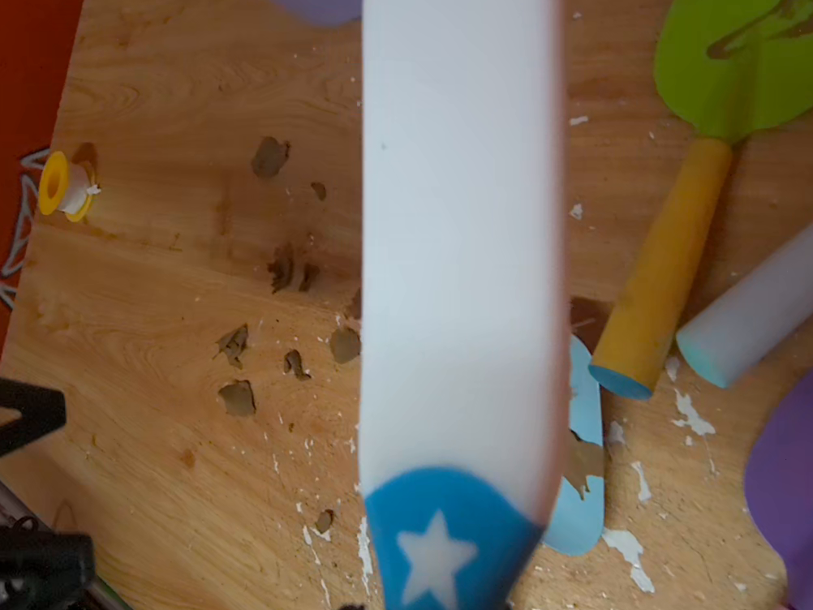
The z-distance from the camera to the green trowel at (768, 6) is 227 millimeters.
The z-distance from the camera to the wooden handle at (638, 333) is 208 millimeters.
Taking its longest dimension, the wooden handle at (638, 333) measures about 106 millimeters.
